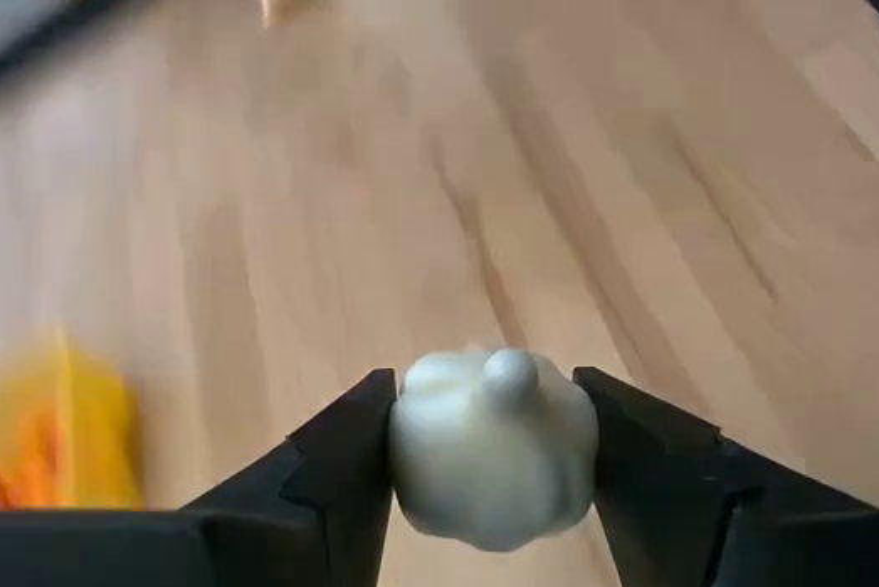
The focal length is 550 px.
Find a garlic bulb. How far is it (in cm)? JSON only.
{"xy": [493, 436], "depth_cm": 8.3}
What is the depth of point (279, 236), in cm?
36.0
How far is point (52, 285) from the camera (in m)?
0.43
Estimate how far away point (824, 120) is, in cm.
25.9
